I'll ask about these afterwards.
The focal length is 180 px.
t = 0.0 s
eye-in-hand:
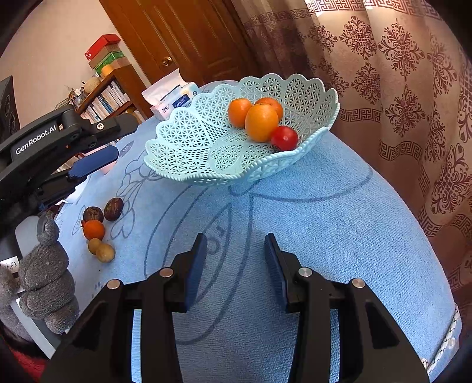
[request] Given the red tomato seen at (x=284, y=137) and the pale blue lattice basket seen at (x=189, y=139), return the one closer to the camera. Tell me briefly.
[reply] The red tomato, it seems.
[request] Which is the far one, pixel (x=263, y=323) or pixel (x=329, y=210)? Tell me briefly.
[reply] Farther: pixel (x=329, y=210)
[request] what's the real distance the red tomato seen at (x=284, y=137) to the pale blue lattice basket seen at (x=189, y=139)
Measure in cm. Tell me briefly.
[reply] Looks like 13.1 centimetres.
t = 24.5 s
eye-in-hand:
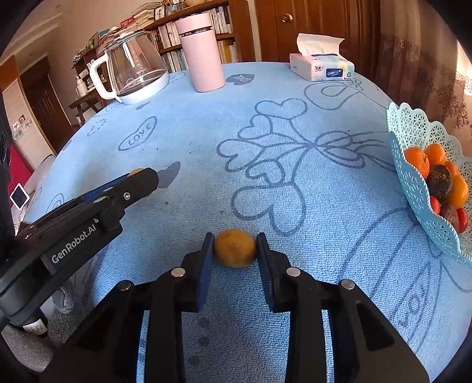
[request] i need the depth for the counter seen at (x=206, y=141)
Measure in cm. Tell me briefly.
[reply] Estimated at 20.4 centimetres.
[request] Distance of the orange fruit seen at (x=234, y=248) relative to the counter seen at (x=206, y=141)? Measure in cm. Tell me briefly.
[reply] Around 13.9 centimetres, point to point.
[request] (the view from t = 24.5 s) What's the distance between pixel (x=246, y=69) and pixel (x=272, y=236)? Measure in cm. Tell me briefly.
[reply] About 40.1 centimetres apart.
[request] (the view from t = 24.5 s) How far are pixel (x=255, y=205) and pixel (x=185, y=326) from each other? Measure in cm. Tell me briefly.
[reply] They're about 10.5 centimetres apart.
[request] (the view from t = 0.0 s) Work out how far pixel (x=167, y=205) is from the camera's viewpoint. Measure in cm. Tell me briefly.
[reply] The camera is 20.2 centimetres from pixel (x=167, y=205).
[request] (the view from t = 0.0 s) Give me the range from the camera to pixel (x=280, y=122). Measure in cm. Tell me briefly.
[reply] 21.4 centimetres from the camera.
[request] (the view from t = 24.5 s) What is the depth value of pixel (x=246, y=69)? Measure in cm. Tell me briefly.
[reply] Around 36.0 centimetres.
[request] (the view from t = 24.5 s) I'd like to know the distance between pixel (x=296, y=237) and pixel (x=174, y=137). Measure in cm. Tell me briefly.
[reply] I'd say 19.0 centimetres.
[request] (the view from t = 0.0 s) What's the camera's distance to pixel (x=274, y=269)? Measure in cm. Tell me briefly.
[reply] I'd estimate 8.8 centimetres.
